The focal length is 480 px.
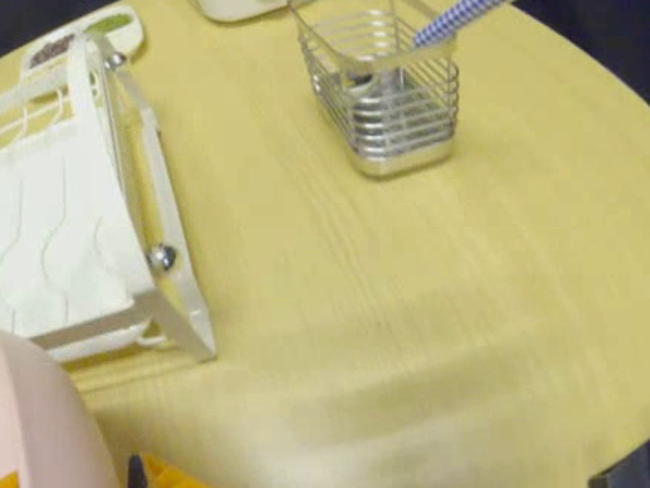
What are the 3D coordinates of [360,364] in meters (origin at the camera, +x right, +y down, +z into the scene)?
(0.019, 0.060, 0.213)

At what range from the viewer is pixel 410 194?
0.28m

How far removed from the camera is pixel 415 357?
0.21m

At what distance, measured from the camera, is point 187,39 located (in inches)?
18.24

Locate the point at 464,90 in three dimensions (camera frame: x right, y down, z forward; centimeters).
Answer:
(12.5, -13.3, 35.2)

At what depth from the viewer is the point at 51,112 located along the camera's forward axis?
398mm

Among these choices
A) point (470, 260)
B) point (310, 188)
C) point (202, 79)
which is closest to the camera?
point (470, 260)

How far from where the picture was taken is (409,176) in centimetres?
29.6

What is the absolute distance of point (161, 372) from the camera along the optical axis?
0.21 meters

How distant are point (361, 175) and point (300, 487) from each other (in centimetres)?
20.2

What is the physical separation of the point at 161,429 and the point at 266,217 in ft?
0.48

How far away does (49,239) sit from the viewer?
0.930 ft

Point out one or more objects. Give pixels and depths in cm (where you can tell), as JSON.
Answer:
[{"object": "pink plate", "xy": [23, 472]}, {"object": "wooden counter", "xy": [470, 324], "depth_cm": 22.3}, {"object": "wire basket", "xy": [377, 76]}, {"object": "spoon", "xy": [467, 11]}]

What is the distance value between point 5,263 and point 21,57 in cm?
45.2

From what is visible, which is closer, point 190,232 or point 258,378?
point 258,378

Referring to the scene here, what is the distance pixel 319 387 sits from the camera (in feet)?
0.68

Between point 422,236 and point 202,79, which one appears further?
point 202,79

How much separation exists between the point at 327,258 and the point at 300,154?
0.10 metres
